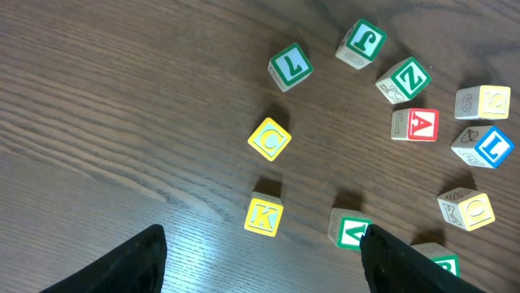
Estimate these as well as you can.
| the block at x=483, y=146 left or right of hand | right |
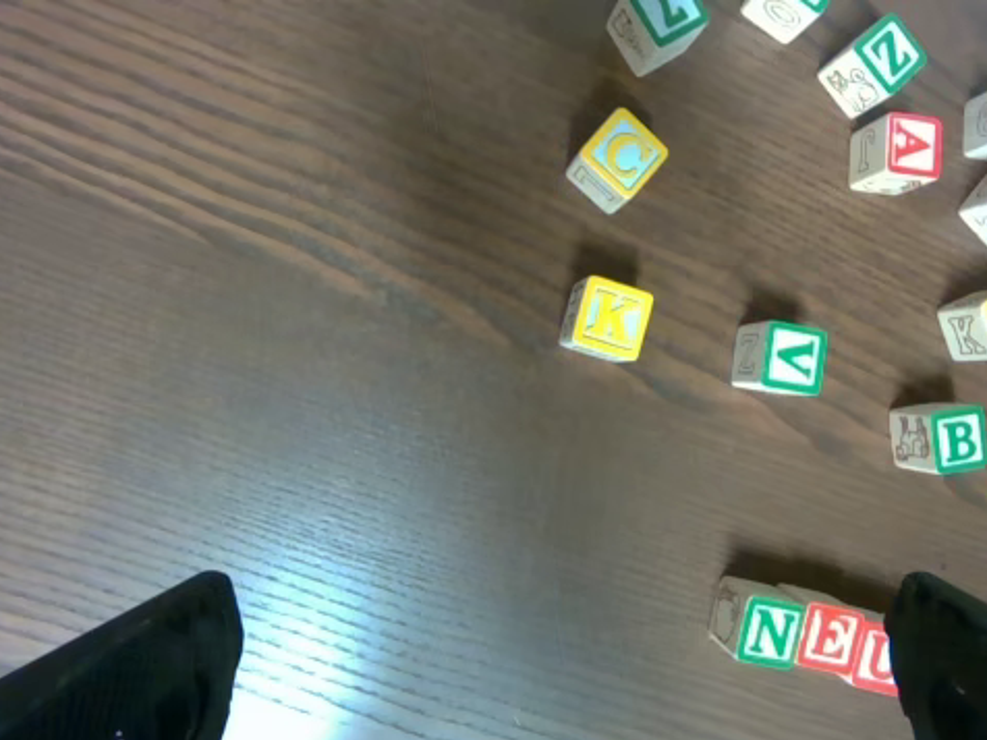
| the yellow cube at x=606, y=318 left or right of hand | right |
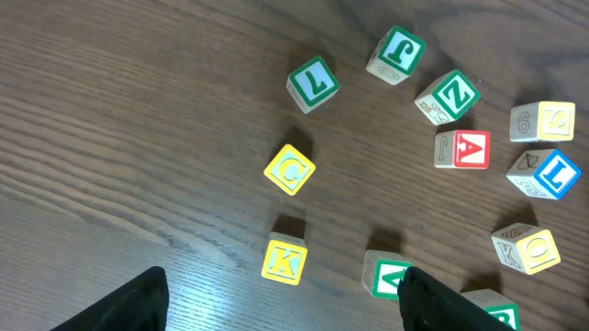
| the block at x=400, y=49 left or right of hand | right |
